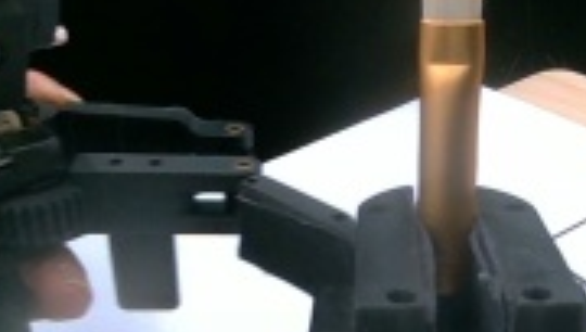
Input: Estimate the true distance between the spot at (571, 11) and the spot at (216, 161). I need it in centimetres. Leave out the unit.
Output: 108.4
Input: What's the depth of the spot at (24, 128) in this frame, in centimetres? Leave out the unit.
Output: 19.1
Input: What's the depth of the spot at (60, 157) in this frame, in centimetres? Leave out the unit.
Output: 18.8
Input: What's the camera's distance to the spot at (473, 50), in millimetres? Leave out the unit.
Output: 90
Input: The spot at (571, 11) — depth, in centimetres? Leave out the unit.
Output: 113.2
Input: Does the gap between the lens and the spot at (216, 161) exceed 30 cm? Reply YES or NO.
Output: NO
